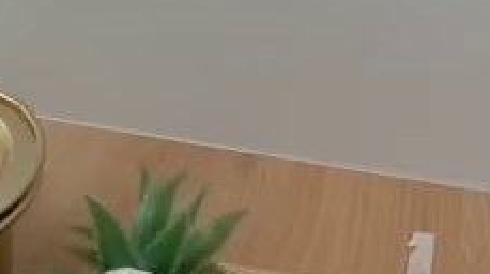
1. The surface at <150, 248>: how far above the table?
2.5 in
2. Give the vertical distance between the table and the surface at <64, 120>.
0.0 in
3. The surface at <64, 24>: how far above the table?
2.5 in
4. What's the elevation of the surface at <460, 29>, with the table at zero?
3.8 in
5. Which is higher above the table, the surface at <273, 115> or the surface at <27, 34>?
The surface at <27, 34>
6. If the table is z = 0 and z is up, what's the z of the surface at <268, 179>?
0.0 in
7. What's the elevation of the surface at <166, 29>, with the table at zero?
2.8 in
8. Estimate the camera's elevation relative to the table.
9.4 in
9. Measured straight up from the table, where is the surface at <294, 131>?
0.7 in
